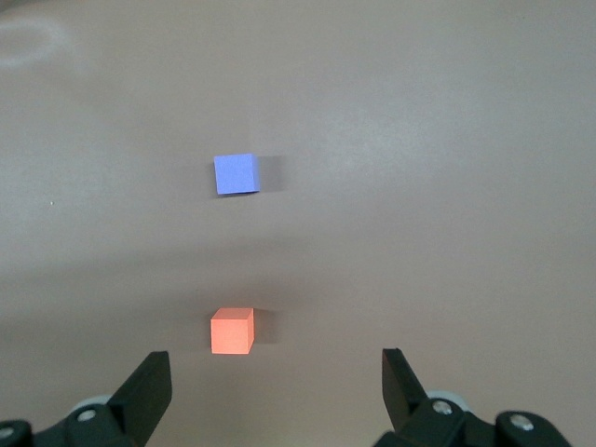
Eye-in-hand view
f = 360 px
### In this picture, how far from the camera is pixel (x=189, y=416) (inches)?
26.9 inches, roughly.

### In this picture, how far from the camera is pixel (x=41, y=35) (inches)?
24.0 inches, roughly.

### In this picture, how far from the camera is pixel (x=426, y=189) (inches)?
24.2 inches, roughly.

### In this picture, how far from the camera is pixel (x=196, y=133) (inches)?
24.4 inches, roughly.

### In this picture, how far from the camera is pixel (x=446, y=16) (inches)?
22.8 inches, roughly.

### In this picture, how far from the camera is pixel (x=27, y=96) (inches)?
24.5 inches, roughly.

